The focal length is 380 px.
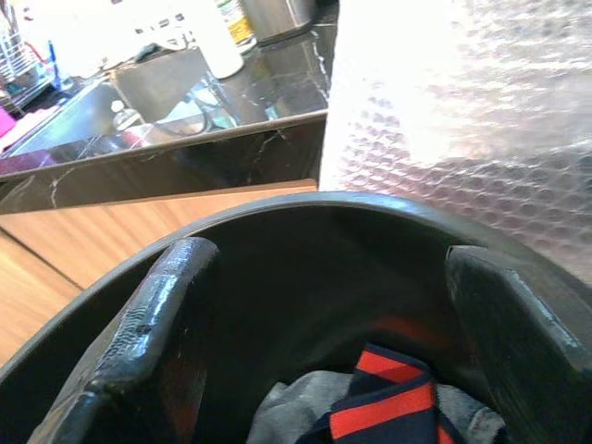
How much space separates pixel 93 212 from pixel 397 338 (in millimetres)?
764

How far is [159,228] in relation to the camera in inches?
29.39

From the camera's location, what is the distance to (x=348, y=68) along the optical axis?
0.622ft

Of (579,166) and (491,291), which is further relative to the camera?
(579,166)

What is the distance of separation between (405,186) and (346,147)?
4.1 centimetres

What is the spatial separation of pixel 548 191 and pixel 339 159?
10.6 centimetres

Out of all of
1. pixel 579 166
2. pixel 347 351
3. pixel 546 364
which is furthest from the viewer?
pixel 347 351

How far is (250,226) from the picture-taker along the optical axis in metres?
0.20

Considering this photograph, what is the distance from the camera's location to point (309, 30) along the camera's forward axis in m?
0.62

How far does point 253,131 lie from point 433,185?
30.8 centimetres

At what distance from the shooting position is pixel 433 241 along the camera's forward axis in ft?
0.48

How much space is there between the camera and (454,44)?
154mm

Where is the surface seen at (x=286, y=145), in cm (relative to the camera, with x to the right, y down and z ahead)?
(-1.6, -8.8, 44.5)

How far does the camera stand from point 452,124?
0.556ft

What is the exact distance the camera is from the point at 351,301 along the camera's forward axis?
0.731ft

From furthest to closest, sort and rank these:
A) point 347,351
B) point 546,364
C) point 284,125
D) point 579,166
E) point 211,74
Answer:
1. point 211,74
2. point 284,125
3. point 347,351
4. point 579,166
5. point 546,364

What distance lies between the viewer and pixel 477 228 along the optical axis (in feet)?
0.43

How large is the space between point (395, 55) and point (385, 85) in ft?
0.05

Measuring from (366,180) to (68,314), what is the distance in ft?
0.57

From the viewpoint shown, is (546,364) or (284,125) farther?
(284,125)

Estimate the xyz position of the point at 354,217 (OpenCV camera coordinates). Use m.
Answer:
(0.025, -0.001, 0.171)

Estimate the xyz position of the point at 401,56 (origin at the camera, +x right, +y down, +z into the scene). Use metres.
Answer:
(0.046, -0.073, 0.168)

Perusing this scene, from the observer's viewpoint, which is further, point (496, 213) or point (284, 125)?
point (284, 125)
